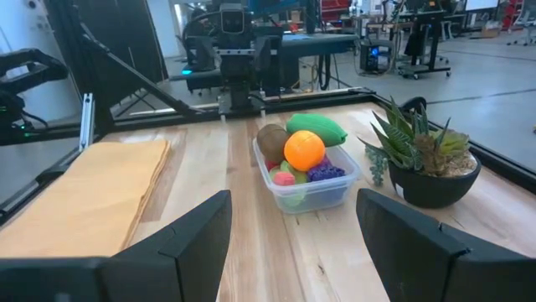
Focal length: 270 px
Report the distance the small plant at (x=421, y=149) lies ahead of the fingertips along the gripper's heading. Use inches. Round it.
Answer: Close to 7in.
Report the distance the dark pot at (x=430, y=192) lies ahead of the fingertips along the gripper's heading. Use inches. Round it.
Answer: Close to 7in.
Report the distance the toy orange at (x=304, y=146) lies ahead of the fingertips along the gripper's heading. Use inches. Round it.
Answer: Close to 9in.
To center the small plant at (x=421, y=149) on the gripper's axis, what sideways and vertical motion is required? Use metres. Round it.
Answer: It's 0.16m to the right and 0.05m down in the gripper's frame.
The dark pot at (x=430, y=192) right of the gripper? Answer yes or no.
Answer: yes
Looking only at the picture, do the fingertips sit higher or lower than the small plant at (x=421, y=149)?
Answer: The fingertips are lower in the picture.
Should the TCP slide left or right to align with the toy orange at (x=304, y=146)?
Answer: From what I can see, right.
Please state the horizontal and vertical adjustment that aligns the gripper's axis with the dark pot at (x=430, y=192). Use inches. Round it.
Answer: The in-plane displacement from the gripper axis to the dark pot at (x=430, y=192) amounts to 7in to the right and 4in down.
